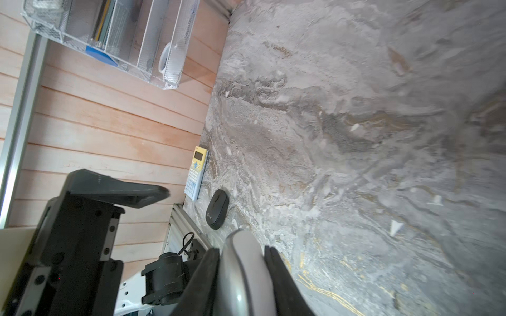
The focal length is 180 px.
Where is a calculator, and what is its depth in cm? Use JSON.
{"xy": [199, 160], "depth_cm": 58.2}
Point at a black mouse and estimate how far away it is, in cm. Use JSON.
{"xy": [218, 204], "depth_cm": 44.8}
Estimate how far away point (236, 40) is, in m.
0.56
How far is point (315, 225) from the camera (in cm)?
28.3
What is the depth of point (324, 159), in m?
0.29
